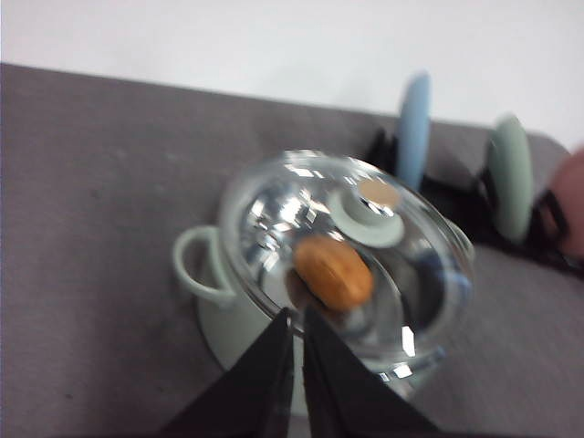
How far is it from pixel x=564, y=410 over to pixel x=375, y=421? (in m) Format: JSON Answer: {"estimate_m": 0.55}
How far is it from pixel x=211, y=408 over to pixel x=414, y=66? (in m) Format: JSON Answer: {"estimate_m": 0.89}
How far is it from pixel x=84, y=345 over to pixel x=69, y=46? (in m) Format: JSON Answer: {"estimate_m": 0.50}
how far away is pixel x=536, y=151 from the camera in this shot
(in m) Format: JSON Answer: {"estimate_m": 1.02}
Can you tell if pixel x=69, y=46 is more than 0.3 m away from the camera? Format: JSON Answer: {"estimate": true}
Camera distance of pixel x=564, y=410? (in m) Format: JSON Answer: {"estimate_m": 0.49}
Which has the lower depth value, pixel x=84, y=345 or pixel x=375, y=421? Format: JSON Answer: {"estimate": "pixel x=375, y=421"}
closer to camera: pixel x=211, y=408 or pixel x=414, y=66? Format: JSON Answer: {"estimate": "pixel x=211, y=408"}
